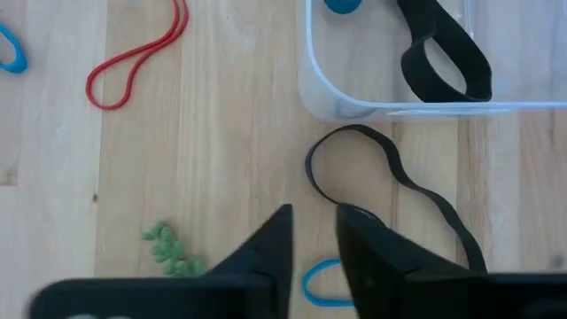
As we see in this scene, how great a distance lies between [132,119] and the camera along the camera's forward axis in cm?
18.3

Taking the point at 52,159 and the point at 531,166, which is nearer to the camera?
the point at 52,159

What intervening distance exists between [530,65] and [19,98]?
0.348 m

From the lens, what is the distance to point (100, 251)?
17.8 cm

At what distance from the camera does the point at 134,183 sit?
7.13 inches

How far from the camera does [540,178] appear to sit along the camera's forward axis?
8.07 inches

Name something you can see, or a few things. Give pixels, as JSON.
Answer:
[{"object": "black band", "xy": [355, 145]}, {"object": "small blue band", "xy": [320, 283]}]

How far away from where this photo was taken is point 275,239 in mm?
75

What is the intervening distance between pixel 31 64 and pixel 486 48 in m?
0.307

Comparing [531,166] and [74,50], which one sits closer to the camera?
[74,50]

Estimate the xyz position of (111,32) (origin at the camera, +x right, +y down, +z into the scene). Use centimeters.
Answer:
(-11.3, -8.4, 18.4)

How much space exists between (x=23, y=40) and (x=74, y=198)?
0.342ft

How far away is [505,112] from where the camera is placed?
0.203m

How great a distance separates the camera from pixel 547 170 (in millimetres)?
206

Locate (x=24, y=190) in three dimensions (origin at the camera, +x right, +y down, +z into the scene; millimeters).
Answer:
(-162, 18, 176)

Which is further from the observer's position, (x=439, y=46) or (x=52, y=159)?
(x=439, y=46)

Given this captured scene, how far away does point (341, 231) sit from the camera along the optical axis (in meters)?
0.097
